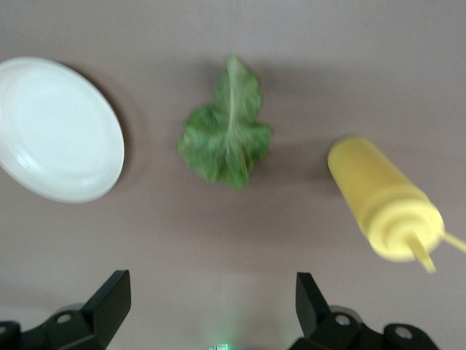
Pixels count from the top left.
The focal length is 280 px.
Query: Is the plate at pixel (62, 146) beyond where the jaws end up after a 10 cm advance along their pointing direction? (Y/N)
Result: Y.
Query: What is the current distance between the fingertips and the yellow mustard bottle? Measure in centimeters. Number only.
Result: 16.6
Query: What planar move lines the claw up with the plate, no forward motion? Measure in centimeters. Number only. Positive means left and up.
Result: 23.8, 7.5
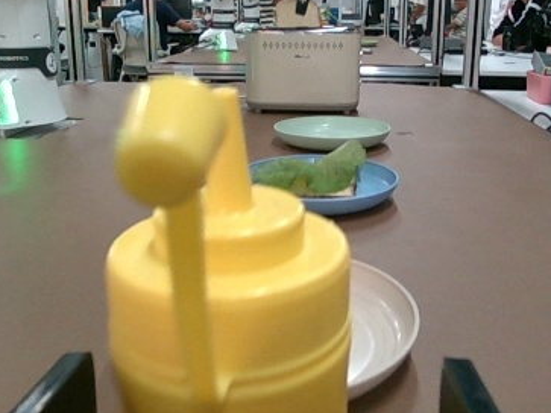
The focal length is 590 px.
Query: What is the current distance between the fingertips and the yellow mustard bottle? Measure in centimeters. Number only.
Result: 5.0
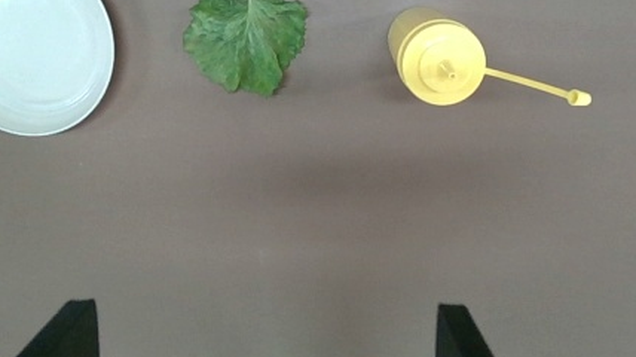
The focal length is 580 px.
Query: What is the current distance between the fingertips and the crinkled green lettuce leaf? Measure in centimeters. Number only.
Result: 43.8
